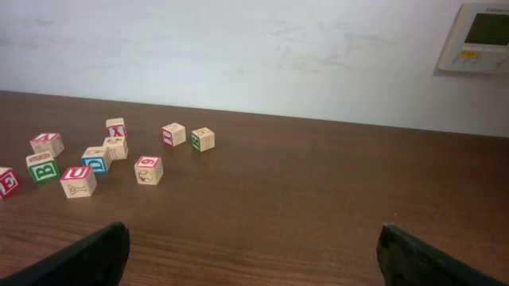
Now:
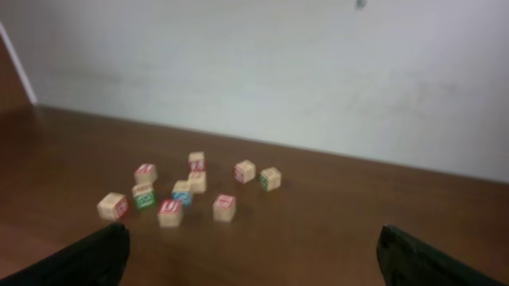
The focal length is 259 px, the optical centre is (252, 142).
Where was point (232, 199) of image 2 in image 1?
[157, 159]
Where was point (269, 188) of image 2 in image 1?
[202, 149]
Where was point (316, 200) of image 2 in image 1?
[252, 156]
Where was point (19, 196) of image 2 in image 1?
out of view
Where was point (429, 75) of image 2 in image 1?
[352, 27]
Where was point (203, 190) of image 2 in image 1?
[124, 156]
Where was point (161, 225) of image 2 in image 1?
[66, 195]
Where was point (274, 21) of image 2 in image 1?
out of view
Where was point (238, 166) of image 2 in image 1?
[165, 128]
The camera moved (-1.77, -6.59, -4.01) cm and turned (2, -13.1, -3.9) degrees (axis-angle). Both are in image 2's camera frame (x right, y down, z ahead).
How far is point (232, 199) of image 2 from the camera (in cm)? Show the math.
Match in image 1: (157, 159)
Lens distortion: small
Without the rotation = (157, 159) rotated by (-2, 13.1, 3.9) degrees = (219, 163)
Shift in y = 163 - 199 = -36 px
Pixels from centre = 163 - 142 = 21 px
Depth = (focal length * move down - pixels from centre * move ahead) / shift = (259 * (-6.59) - 21 * (-4.01)) / (-36) = (-1706.81 - (-84.21)) / (-36) = -1622.6 / (-36) = 45.1 cm
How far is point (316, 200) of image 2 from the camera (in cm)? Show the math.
Match in image 1: (252, 156)
Lens distortion: small
Without the rotation = (252, 156) rotated by (-2, 13.1, 3.9) degrees = (311, 168)
Shift in y = 168 - 200 = -32 px
Pixels from centre = 168 - 142 = 26 px
Depth = (focal length * move down - pixels from centre * move ahead) / shift = (259 * (-6.59) - 26 * (-4.01)) / (-32) = (-1706.81 - (-104.26)) / (-32) = -1602.55 / (-32) = 50.1 cm
